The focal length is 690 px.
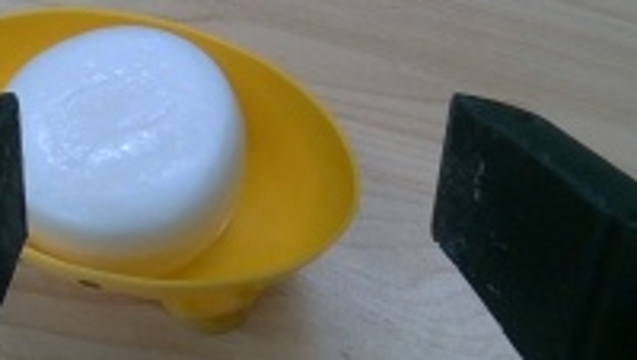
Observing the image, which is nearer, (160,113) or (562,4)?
(160,113)

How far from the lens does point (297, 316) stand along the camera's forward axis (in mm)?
211

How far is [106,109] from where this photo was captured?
0.17m

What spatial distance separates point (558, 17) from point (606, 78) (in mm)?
30

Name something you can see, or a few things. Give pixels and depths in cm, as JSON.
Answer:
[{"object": "dish", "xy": [304, 170], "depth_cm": 18.5}, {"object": "soap", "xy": [132, 138], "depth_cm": 16.3}]

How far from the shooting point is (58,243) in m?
0.15

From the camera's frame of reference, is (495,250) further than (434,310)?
No

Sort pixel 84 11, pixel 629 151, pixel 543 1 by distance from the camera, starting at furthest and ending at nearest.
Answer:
1. pixel 543 1
2. pixel 629 151
3. pixel 84 11

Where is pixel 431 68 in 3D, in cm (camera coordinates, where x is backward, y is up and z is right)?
(-26.2, 4.1, 4.0)

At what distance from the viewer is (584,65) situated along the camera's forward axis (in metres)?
0.27

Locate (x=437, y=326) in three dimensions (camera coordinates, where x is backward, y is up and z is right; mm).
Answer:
(-215, -42, 33)

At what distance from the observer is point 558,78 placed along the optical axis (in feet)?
0.87

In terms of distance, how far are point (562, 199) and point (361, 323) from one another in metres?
0.14

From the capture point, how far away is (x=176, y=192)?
0.520 ft

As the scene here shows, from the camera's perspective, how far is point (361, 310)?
21.5 cm

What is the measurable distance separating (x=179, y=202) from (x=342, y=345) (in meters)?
0.07

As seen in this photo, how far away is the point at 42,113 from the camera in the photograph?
6.41 inches

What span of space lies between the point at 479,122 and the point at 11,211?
6.3cm
